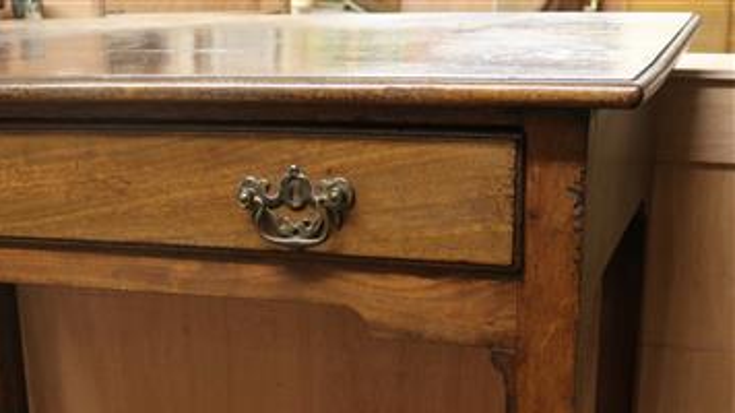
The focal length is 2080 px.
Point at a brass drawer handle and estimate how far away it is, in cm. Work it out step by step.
Pixel: (296, 201)
Opposite edges: (238, 203), (352, 207)
Size in pixels = √((352 − 238)² + (207 − 203)²) = 114 px
Real size ≈ 8.6 cm
Distance from the camera = focal length × real size ÷ size in pixels = 2080 × 8.6 ÷ 114 = 156.9 cm
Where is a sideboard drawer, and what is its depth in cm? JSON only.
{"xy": [143, 186], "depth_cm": 163.6}
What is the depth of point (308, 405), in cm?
218.4
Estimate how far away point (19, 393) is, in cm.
231.3
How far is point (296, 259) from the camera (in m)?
1.610
